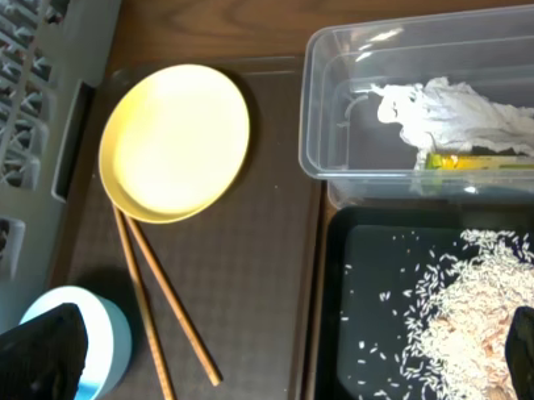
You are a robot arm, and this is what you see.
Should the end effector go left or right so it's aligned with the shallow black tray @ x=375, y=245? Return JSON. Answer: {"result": "right"}
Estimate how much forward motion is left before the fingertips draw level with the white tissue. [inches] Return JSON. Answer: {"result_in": 11.9}
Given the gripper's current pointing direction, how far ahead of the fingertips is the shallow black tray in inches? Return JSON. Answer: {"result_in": 10.4}
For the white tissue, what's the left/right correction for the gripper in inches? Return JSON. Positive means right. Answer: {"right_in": 5.6}
